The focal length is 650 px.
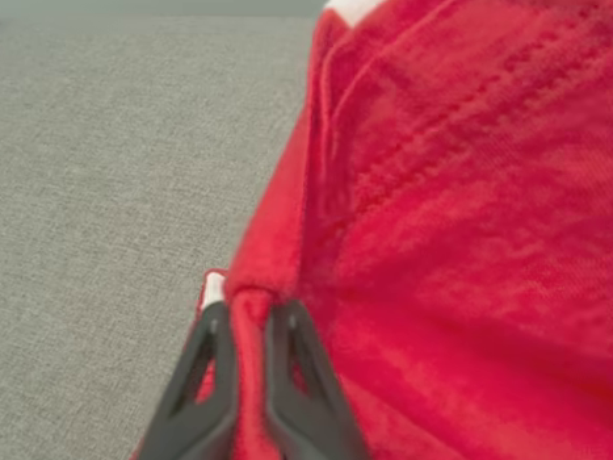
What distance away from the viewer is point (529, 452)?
11.7cm

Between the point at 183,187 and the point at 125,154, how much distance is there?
0.148ft

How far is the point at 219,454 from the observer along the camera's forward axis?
7.2 centimetres

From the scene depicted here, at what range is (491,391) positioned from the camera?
0.118 m

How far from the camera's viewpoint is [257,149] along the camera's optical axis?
29.1 cm

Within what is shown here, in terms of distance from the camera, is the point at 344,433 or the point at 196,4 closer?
the point at 344,433

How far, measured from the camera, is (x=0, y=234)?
28.9 cm

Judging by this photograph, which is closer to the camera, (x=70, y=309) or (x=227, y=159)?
(x=70, y=309)

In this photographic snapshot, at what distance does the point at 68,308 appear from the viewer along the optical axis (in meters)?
0.252

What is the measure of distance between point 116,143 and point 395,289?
230 mm

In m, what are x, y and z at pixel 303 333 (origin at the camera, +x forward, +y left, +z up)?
(0.091, 0.000, -0.014)

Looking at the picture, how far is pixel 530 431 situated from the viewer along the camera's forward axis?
118 millimetres

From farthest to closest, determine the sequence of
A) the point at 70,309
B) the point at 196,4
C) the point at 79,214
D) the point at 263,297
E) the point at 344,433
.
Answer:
1. the point at 196,4
2. the point at 79,214
3. the point at 70,309
4. the point at 263,297
5. the point at 344,433

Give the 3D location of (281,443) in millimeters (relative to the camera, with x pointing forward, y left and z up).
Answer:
(72, 3, -24)

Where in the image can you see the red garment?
(569, 256)

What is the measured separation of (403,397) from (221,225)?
0.157 meters

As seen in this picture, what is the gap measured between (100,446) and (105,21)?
30.9 centimetres

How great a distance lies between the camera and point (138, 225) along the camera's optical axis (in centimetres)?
27.3
